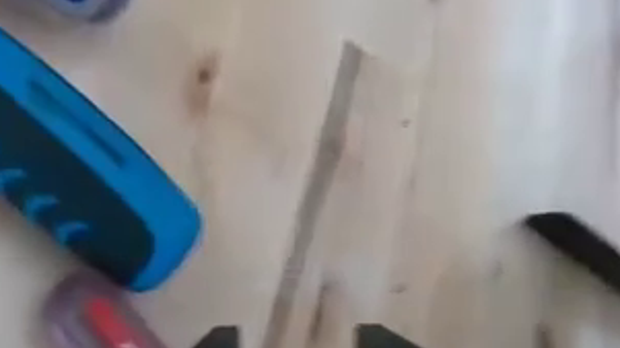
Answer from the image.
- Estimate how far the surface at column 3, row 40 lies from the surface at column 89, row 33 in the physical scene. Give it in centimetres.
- Looks like 5.2 centimetres.
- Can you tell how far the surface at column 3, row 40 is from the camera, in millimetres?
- 161 millimetres.
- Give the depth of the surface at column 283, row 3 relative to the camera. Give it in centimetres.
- Roughly 26.8 centimetres from the viewpoint.
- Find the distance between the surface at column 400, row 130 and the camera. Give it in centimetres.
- Estimated at 28.5 centimetres.
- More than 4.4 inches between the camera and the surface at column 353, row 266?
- Yes.
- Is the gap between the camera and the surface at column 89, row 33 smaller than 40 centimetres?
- Yes.
